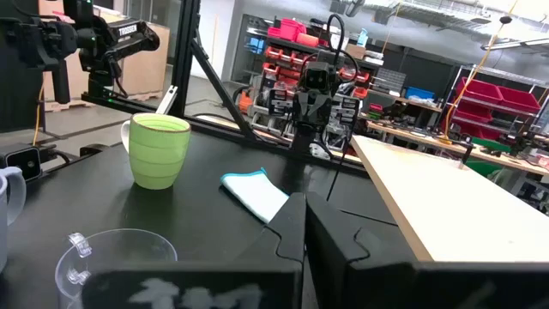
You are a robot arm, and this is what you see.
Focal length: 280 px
* **TCP lateral offset to the light blue cloth at pixel [256, 192] (metres):** left by 0.05
* **end effector advance needed to reach the green mug (metres):** 0.29
* **the handle at pixel [12, 172] distance (gripper tips) (metres):** 0.30
